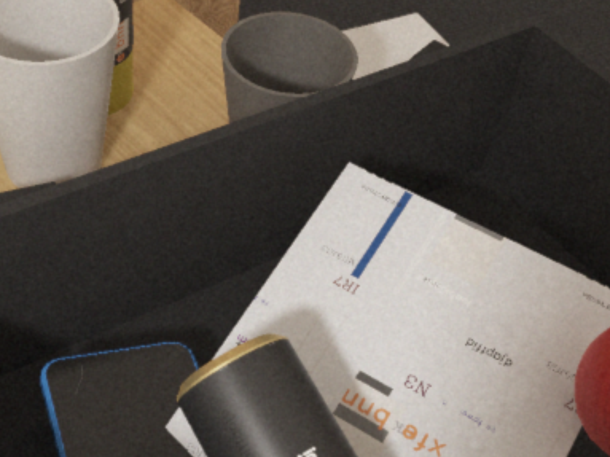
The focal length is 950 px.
[request] Camera distance of the cup @ (50,96)? Answer in inches. No need to be exact. Tell me briefly.
[reply] Roughly 20 inches from the viewpoint.
[request] Camera distance of the point at (446,325)? Answer in inches. No need to be exact. Tell me briefly.
[reply] Roughly 18 inches from the viewpoint.
[request] Camera distance of the point at (250,110)? Answer in inches. No need to be exact. Tell me briefly.
[reply] Roughly 23 inches from the viewpoint.
[request] Camera distance of the point at (609,59)? Answer in inches. No need to be exact. Tell me briefly.
[reply] Roughly 72 inches from the viewpoint.
[request] Camera distance of the point at (249,381)? Answer in inches. No need to be exact. Tell me briefly.
[reply] Roughly 14 inches from the viewpoint.
[request] Camera distance of the point at (324,51)? Answer in inches. No need to be exact. Tell me briefly.
[reply] Roughly 24 inches from the viewpoint.
